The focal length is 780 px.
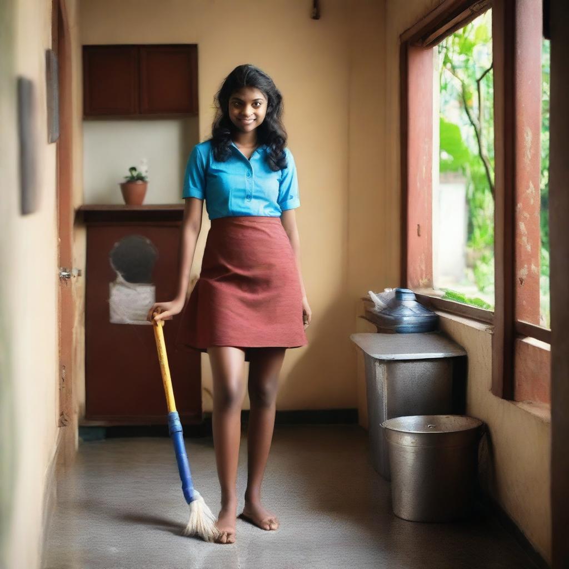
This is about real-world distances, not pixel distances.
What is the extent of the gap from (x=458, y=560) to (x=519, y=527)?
311mm

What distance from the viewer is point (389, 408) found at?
3434 millimetres

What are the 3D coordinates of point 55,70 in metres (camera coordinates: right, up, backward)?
(-0.88, 0.83, -3.02)

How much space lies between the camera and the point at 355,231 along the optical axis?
466cm

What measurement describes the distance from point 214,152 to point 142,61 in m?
1.89

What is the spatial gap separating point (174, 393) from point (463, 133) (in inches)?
153

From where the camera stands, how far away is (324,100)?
461 cm

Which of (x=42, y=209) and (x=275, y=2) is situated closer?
(x=42, y=209)

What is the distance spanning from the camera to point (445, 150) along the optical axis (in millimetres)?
6590

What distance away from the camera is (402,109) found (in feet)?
14.1

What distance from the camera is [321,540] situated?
2.83 m

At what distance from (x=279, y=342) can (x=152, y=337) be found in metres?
1.84

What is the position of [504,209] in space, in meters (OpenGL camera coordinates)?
(0.81, 0.28, -2.89)

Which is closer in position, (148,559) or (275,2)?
(148,559)

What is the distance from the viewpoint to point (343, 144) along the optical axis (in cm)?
464

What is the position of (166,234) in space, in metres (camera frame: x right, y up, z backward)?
(-0.68, 0.29, -4.53)

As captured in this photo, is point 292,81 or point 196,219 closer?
point 196,219

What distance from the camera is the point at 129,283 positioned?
4531 millimetres

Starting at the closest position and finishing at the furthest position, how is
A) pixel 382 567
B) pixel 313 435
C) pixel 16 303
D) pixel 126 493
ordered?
pixel 16 303 → pixel 382 567 → pixel 126 493 → pixel 313 435

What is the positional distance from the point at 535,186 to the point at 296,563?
158cm

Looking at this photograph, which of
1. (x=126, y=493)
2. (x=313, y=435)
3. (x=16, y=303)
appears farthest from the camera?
(x=313, y=435)

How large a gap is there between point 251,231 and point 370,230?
1918 millimetres

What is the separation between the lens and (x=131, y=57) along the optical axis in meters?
4.51
